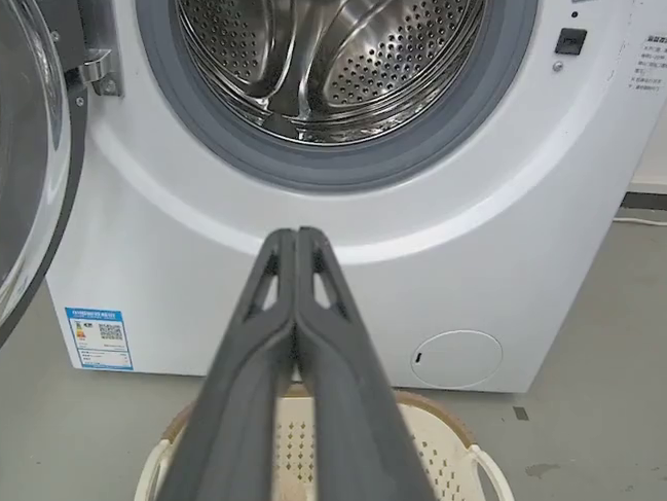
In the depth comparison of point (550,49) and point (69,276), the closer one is point (550,49).
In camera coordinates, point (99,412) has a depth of 0.63 m.
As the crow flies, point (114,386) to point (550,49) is 0.64 m.
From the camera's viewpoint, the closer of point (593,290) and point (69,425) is point (69,425).
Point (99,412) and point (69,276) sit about 0.19 m from each other.
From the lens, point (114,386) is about 0.66 m away.
